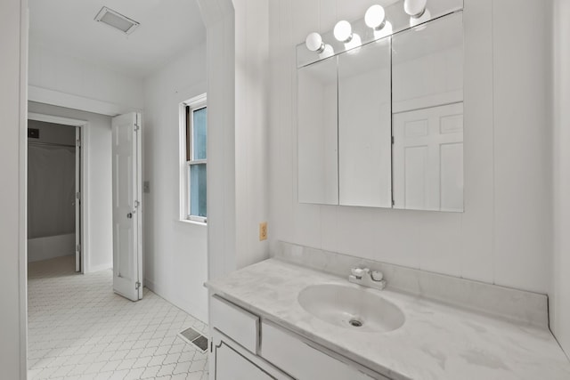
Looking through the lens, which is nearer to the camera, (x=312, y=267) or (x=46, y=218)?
(x=312, y=267)

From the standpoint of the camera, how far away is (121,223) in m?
2.87

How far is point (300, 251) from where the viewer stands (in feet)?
4.52

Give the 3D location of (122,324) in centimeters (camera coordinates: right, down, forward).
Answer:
(-146, 121, 225)

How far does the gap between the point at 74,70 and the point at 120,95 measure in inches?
17.2

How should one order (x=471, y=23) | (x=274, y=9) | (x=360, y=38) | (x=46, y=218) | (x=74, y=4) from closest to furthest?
(x=471, y=23)
(x=360, y=38)
(x=274, y=9)
(x=74, y=4)
(x=46, y=218)

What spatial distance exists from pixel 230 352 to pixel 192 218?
5.48 feet

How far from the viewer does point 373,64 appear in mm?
1112

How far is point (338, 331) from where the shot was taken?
2.44 ft

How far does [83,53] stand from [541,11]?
11.3 ft

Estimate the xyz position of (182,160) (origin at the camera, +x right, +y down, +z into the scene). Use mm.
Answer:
(-1023, -292, 2492)

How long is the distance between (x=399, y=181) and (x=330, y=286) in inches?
21.6

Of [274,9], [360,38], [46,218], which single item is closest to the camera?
[360,38]

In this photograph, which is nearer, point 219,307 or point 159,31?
point 219,307

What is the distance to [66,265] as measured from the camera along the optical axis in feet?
12.6

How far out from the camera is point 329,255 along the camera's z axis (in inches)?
50.1

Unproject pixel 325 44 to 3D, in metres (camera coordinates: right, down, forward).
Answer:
(0.20, -0.73, 1.25)

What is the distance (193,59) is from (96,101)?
4.22 ft

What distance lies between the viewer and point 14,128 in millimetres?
1006

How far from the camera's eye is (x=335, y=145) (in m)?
1.26

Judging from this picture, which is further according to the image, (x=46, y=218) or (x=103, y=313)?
(x=46, y=218)

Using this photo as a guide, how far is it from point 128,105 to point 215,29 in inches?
81.5

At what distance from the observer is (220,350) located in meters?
1.06
